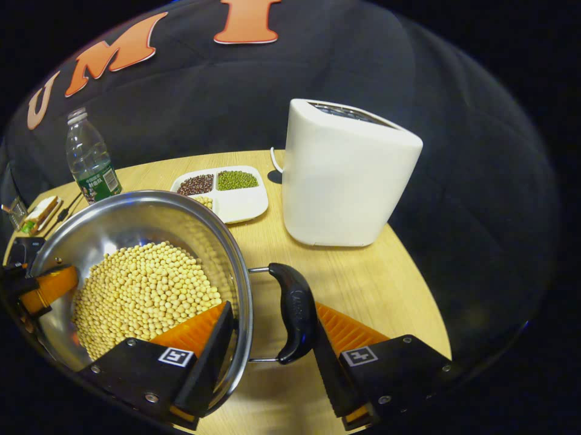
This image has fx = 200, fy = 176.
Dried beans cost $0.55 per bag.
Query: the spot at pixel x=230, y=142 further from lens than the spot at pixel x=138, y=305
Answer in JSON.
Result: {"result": true}
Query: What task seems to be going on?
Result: A gripper seems to be grasping or moving a pot by its handle.
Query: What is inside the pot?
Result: Pale yellow beans
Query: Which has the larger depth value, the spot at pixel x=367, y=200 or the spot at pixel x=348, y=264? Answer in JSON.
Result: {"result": "spot at pixel x=348, y=264"}
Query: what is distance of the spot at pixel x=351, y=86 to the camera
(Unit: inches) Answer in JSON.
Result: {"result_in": 17.2}
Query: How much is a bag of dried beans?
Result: $0.55
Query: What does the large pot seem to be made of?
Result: Shiny metal, likely stainless steel
